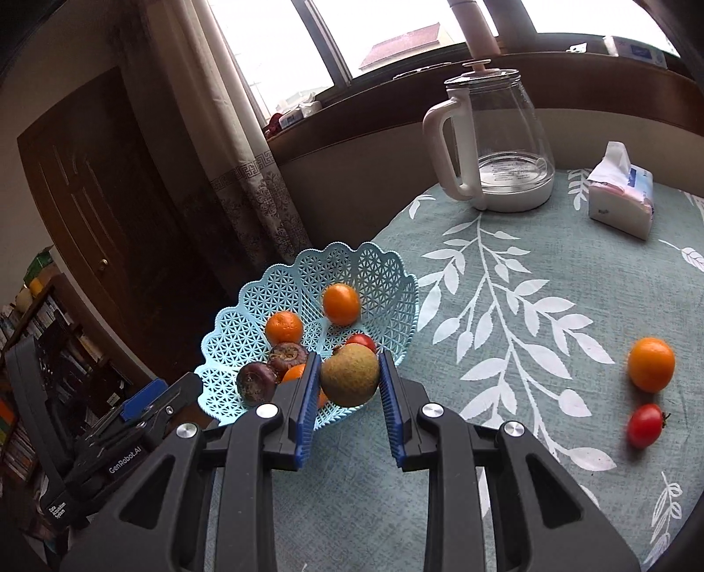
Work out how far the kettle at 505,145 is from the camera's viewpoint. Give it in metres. 0.274 metres
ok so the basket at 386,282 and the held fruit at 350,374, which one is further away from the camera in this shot The basket
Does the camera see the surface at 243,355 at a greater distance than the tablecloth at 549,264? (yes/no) Yes
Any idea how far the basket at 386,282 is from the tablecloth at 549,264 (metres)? 0.168 metres
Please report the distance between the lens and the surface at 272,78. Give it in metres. 0.792 metres
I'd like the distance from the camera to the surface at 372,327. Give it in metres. 0.254 metres
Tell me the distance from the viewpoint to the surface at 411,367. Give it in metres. 0.210 metres
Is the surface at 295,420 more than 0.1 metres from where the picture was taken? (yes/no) No
